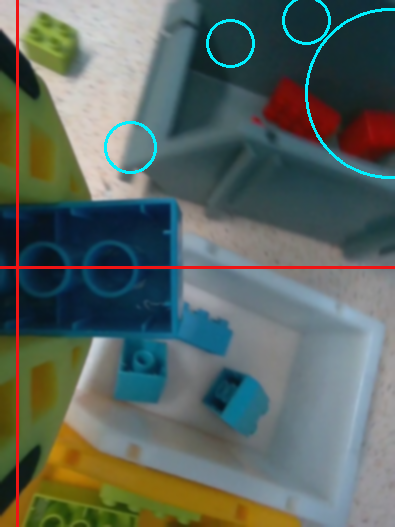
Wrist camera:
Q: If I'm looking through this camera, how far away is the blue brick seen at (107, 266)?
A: approximately 3.2 in
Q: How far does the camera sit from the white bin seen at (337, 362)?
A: approximately 8.5 in
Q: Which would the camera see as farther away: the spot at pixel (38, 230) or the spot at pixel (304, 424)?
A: the spot at pixel (304, 424)
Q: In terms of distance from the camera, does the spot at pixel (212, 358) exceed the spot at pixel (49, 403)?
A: yes
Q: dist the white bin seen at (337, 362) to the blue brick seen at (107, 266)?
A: approximately 7.5 in
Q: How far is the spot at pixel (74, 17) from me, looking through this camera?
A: approximately 11.1 in
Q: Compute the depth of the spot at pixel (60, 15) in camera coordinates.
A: approximately 11.0 in
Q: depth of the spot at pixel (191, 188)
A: approximately 9.3 in
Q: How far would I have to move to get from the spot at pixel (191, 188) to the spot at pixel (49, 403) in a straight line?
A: approximately 7.5 in
